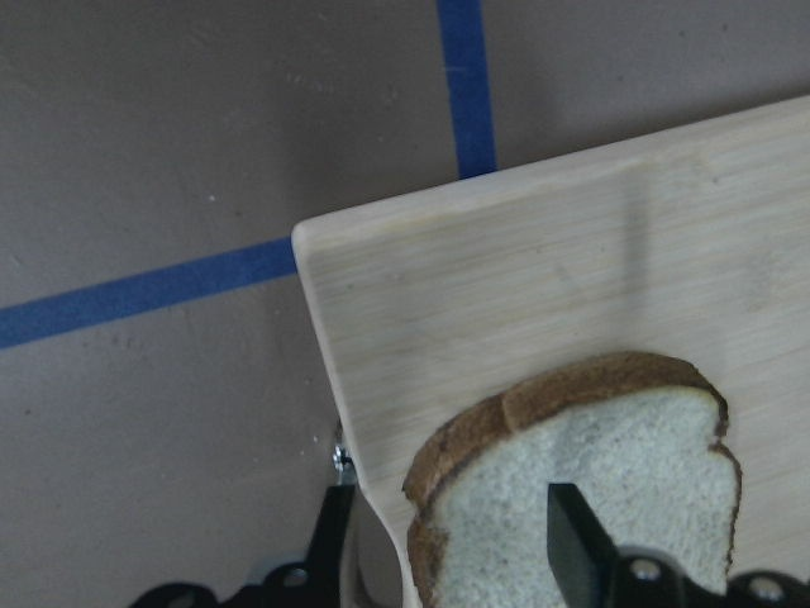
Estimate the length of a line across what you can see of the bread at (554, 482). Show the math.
True size ≈ 10.1 cm
Opposite edges: (407, 495), (739, 466)
Size in pixels = √((739 - 407)² + (495 - 466)²) = 333 px
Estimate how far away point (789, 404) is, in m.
0.192
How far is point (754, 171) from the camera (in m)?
0.148
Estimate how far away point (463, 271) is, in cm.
14.2
